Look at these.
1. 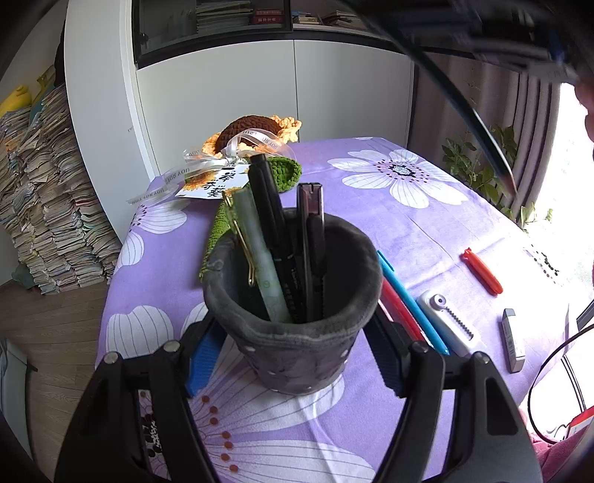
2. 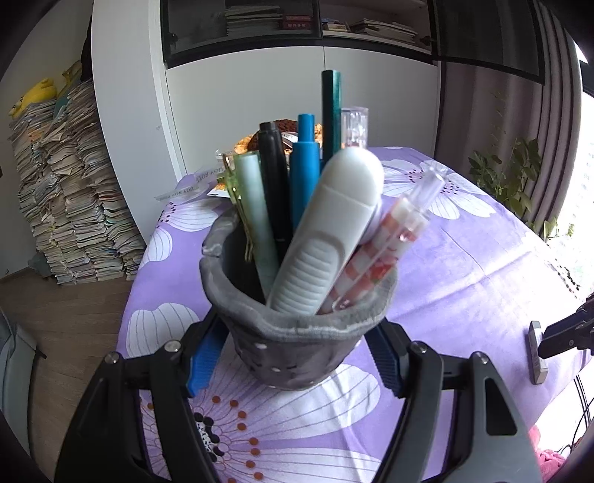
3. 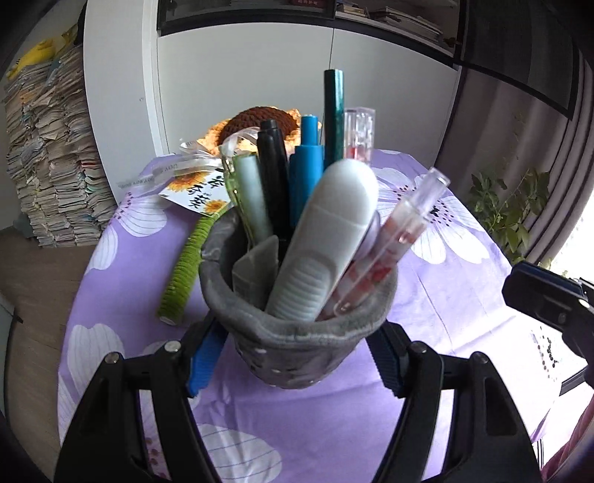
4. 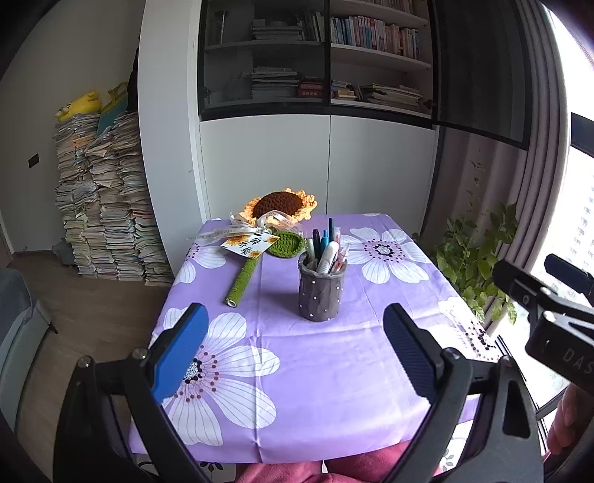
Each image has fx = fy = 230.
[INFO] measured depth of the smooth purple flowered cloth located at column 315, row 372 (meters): 0.274
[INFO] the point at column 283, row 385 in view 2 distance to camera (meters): 0.106
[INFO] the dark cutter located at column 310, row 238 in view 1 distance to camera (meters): 0.095
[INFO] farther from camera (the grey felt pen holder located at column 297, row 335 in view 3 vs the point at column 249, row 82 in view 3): point at column 249, row 82 in view 3
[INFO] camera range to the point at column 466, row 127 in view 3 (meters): 0.651
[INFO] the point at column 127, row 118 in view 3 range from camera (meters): 0.456
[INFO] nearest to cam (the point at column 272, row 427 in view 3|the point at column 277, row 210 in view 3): point at column 277, row 210 in view 3
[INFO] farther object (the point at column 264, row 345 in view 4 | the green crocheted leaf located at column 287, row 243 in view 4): green crocheted leaf located at column 287, row 243 in view 4
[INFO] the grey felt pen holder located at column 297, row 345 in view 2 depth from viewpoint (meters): 0.062
